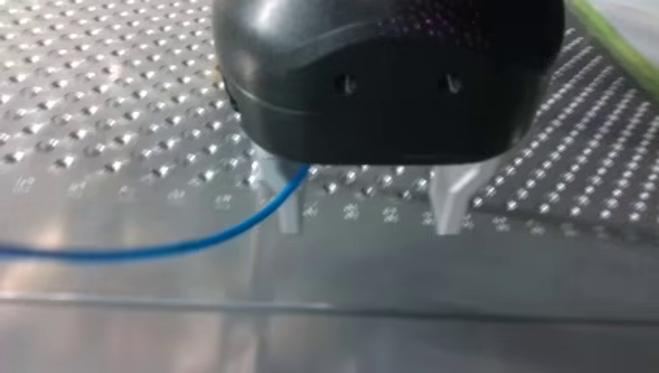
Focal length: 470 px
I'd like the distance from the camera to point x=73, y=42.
0.278 metres
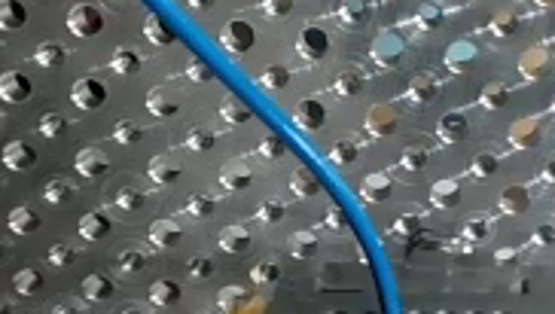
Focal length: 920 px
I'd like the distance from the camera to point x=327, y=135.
0.258 metres
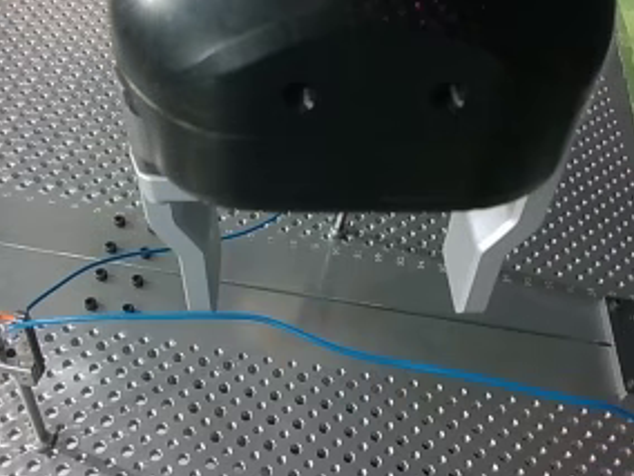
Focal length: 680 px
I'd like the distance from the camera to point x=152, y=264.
0.579 metres
